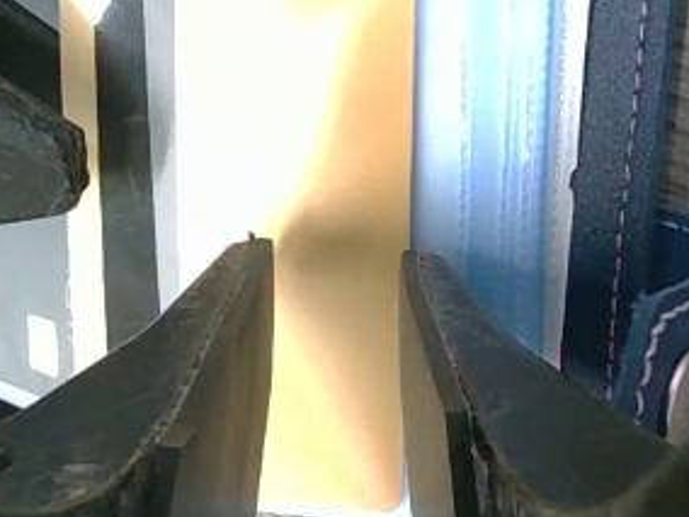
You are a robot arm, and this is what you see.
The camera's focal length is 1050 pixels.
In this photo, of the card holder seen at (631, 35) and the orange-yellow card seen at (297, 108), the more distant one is the orange-yellow card.
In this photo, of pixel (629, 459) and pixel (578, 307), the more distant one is pixel (578, 307).
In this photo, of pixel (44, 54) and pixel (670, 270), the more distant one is pixel (44, 54).
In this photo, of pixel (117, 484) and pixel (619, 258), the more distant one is pixel (619, 258).
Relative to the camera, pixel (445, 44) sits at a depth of 14.0 cm.
